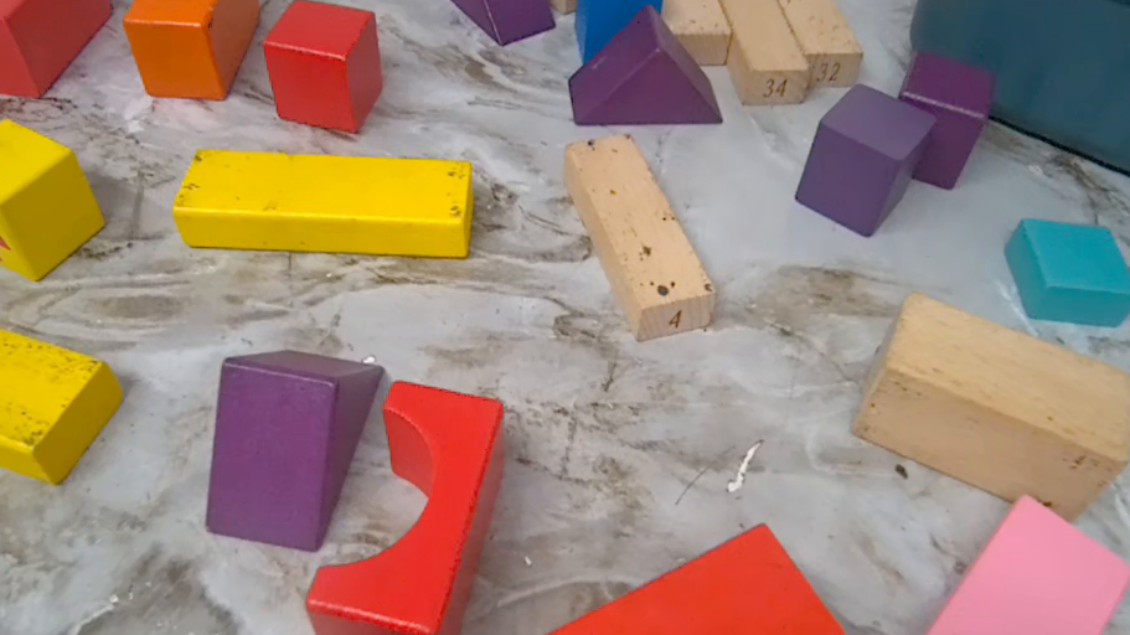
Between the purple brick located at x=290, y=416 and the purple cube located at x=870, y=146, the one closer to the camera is the purple brick.
